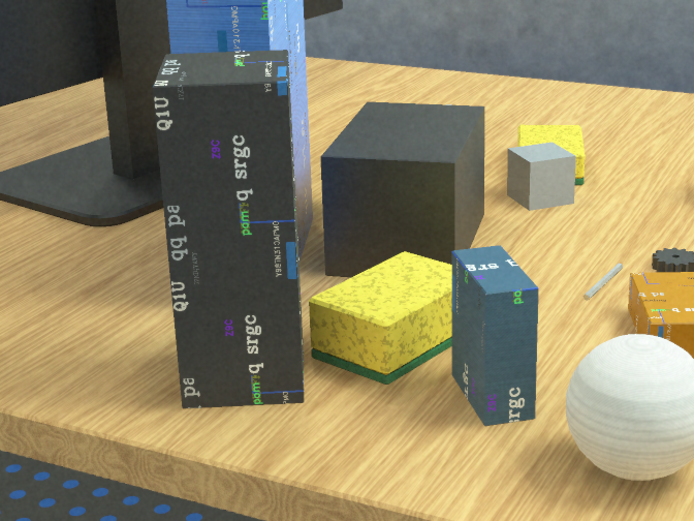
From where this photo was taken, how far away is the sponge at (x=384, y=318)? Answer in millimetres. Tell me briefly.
The sponge at (x=384, y=318) is at a depth of 754 millimeters.
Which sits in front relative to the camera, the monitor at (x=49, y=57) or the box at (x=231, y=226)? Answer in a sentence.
When the monitor at (x=49, y=57) and the box at (x=231, y=226) are compared by distance to the camera, the closer is the box.
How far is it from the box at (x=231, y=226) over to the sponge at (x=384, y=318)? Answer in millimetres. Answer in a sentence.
The box at (x=231, y=226) and the sponge at (x=384, y=318) are 112 millimeters apart.
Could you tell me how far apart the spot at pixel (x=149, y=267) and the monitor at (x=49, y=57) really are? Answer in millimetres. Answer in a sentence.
distance from the spot at pixel (x=149, y=267) to the monitor at (x=49, y=57) is roughly 212 millimeters
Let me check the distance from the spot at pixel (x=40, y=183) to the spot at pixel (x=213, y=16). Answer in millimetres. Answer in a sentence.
A straight line from the spot at pixel (x=40, y=183) to the spot at pixel (x=213, y=16) would be 362 millimeters long.
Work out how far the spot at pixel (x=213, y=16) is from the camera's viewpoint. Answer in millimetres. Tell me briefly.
The spot at pixel (x=213, y=16) sits 794 millimeters from the camera.
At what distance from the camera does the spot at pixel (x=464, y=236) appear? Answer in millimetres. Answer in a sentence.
The estimated depth of the spot at pixel (x=464, y=236) from the camera is 924 millimeters.
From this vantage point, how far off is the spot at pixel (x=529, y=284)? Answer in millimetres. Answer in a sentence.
The photo places the spot at pixel (x=529, y=284) at a depth of 692 millimeters.
